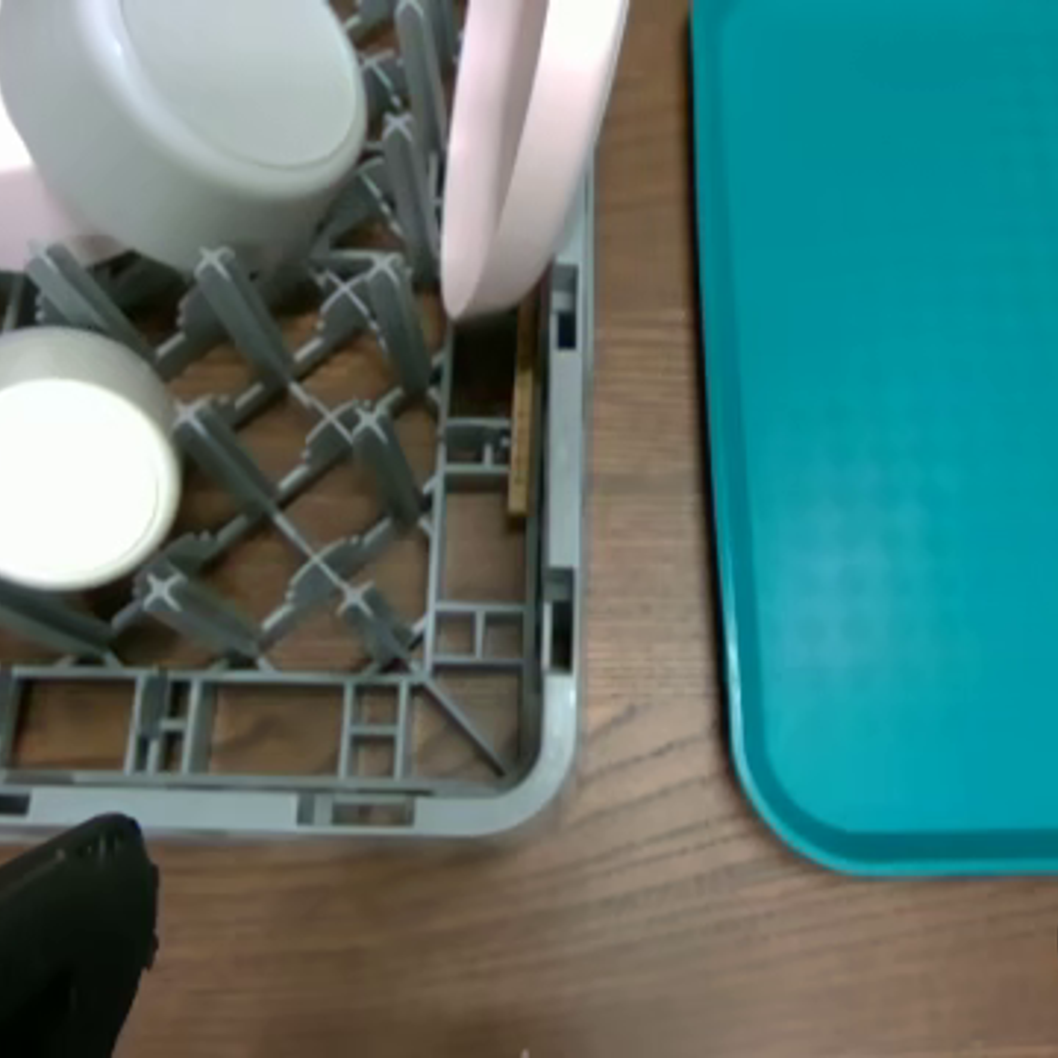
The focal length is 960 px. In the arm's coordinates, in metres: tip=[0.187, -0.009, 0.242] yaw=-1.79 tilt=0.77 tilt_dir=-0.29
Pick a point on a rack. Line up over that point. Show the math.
Rack: pixel (260, 721)
Going straight down, the gripper lands at: (555, 847)
Error right in the picture ≈ -0.107 m
Error up in the picture ≈ 0.042 m
Picture right, in the arm's axes = (cos(yaw), sin(yaw)) = (cos(-1.79), sin(-1.79)) = (-0.217, -0.976)
Picture up, in the arm's axes = (-sin(yaw), cos(yaw)) = (0.976, -0.217)
Move = error right · picture right + error up · picture up = -0.107 · (-0.217, -0.976) + 0.042 · (0.976, -0.217) = (0.064, 0.095) m
Target = tip + move = (0.187, -0.009) + (0.064, 0.095) = (0.251, 0.086) m
Distance to move = √(0.064² + 0.095²) = 0.115 m
Lined up before the move (within 0.02 m)? 0.115 ≥ 0.02, so no
